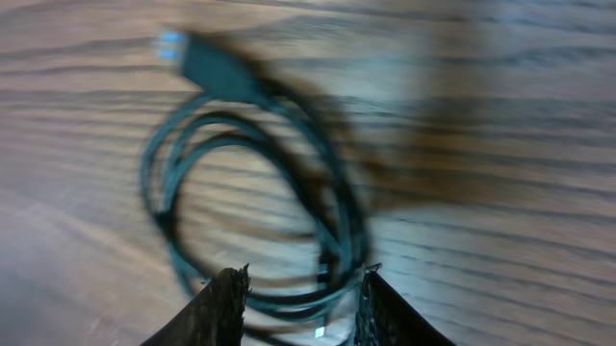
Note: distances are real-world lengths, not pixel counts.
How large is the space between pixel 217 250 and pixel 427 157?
0.342 ft

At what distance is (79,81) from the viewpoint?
14.5cm

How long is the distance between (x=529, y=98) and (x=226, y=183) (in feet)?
0.36

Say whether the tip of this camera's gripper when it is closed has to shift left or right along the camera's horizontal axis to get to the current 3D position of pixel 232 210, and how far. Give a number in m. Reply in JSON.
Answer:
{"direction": "left", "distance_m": 0.032}

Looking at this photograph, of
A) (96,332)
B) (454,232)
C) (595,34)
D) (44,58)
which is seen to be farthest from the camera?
(96,332)

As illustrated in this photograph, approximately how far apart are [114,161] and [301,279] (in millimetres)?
109

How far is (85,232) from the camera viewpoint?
0.18 metres

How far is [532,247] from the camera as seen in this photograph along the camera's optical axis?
0.10 m

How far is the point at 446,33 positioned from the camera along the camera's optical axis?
0.09m

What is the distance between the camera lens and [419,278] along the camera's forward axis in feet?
0.39

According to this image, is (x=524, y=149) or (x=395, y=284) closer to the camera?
(x=524, y=149)

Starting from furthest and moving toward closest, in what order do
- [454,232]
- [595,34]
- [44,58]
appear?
[44,58], [454,232], [595,34]

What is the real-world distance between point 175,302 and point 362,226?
122 mm

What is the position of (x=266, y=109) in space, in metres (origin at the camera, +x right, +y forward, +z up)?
(-0.015, 0.117, 0.023)

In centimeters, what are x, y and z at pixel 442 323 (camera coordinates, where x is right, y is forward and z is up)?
(5.3, 12.1, -5.9)

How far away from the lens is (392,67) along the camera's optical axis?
9.8cm

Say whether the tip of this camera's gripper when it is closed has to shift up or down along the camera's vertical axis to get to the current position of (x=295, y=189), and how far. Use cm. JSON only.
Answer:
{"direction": "up", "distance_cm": 2.8}

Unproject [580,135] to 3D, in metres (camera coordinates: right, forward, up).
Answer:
(0.077, 0.087, 0.010)

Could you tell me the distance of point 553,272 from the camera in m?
0.10

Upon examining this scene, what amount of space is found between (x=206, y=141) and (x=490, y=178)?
0.11 metres

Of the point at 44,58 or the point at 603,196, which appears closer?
the point at 603,196

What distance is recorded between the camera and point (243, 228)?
139 mm

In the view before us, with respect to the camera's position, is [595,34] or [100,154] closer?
[595,34]

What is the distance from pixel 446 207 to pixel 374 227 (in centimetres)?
2.6

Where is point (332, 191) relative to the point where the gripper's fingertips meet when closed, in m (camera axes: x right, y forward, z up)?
(0.010, 0.023, 0.027)

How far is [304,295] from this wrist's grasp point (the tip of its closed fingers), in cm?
5.0

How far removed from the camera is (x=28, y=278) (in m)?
0.23
